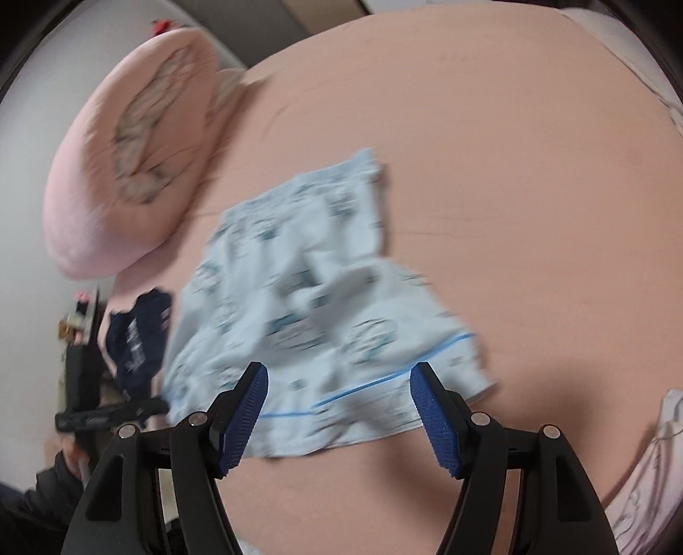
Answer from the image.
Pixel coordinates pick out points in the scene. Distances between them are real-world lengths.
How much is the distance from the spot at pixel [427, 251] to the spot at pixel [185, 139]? roughly 60.3 centimetres
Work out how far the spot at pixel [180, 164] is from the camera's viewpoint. roughly 46.3 centimetres
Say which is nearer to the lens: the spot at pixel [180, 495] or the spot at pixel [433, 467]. the spot at pixel [180, 495]
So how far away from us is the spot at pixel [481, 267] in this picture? roughly 17.8 centimetres
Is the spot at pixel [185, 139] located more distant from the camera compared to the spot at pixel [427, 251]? yes
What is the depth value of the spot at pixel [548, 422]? roughly 12.1 centimetres
